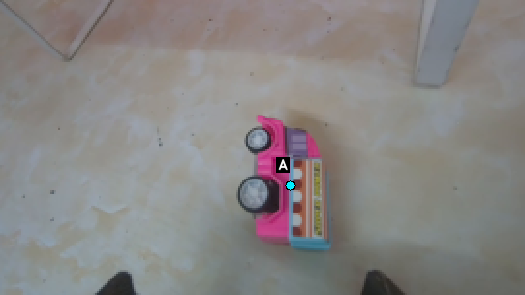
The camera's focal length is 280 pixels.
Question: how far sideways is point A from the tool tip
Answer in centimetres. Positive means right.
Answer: 1.7

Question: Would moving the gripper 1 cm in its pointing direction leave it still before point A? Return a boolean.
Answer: True

